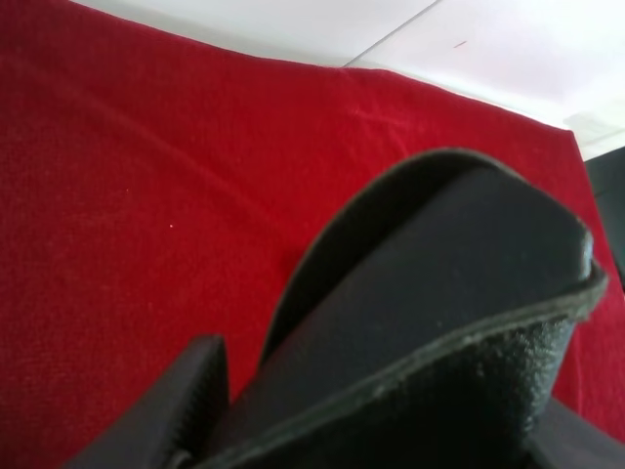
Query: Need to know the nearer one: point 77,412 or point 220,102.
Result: point 77,412
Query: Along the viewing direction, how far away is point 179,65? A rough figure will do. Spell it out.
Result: three hundred seventy-seven millimetres
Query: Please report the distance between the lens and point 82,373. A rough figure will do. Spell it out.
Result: two hundred seventy-eight millimetres
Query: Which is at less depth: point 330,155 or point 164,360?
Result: point 164,360
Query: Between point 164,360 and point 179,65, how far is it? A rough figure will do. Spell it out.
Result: one hundred eighty-four millimetres
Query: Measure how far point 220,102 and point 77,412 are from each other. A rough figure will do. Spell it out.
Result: two hundred eleven millimetres
